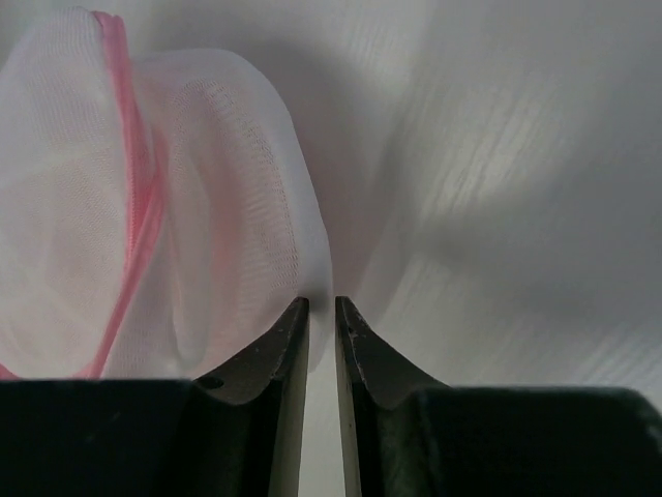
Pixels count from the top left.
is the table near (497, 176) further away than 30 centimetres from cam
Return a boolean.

false

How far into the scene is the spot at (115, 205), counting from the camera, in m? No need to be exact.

0.14 metres

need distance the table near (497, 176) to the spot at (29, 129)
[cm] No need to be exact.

17 centimetres

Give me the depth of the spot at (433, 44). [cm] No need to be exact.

14 centimetres

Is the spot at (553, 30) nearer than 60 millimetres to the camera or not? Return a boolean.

false

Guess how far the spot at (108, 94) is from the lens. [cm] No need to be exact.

14 centimetres

